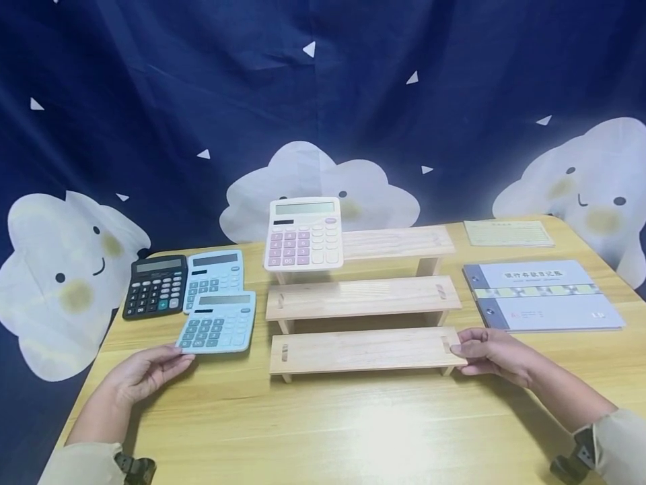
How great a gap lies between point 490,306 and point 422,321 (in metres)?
0.128

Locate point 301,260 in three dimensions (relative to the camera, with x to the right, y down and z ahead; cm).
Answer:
(-3.2, 2.9, 46.5)

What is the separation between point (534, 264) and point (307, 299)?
470mm

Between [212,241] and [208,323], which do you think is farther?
[212,241]

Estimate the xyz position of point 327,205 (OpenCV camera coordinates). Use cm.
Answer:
(0.8, -6.9, 52.3)

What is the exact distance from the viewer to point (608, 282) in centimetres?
58.6

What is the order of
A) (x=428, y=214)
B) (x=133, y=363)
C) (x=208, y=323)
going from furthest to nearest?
(x=428, y=214) > (x=208, y=323) > (x=133, y=363)

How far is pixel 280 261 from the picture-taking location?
0.466 metres

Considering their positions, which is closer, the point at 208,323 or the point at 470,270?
the point at 208,323

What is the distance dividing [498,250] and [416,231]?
0.284 meters

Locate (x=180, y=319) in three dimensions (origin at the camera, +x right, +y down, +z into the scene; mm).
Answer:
(-277, 166, 614)

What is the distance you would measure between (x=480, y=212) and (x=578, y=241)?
0.203 m

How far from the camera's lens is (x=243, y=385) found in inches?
20.41

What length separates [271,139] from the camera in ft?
1.928

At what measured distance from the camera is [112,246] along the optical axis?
0.661m

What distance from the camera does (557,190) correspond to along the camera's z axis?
2.401 feet

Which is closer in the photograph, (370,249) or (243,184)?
(370,249)

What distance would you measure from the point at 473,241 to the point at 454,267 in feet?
0.353

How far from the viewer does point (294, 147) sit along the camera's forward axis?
0.605 meters

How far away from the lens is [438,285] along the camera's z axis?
500mm

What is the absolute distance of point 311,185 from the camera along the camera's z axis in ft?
2.168

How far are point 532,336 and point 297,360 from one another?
1.288 ft

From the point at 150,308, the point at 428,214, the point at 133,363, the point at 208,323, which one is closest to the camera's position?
the point at 133,363
